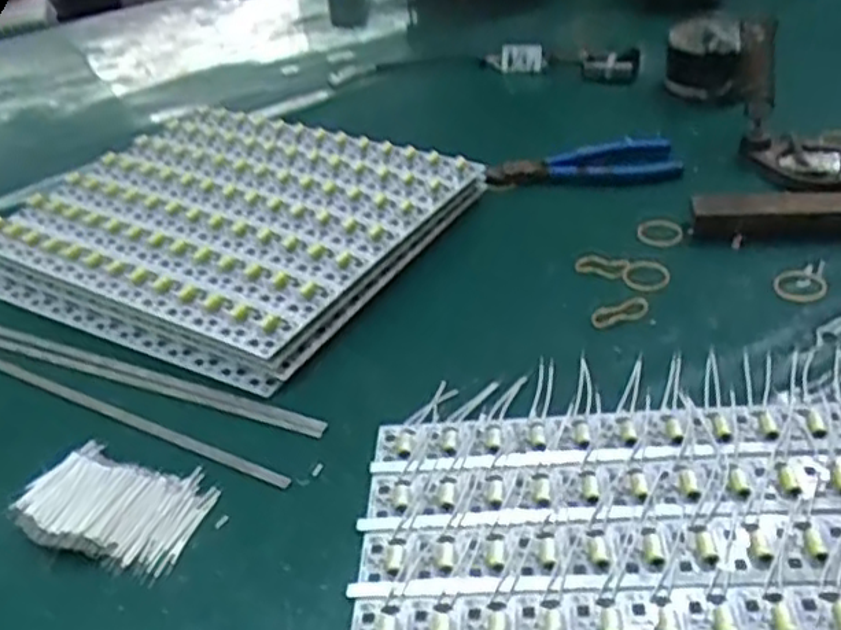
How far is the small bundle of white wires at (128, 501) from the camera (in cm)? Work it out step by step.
Edge pixels: (31, 481), (197, 529)
True size ≈ 8.7 cm
Size in pixels = √((197 − 31)² + (529 − 481)²) = 173 px
Focal length ≈ 810 px
Depth = focal length × true size / size in pixels = 810 × 8.7 / 173 = 40.7 cm
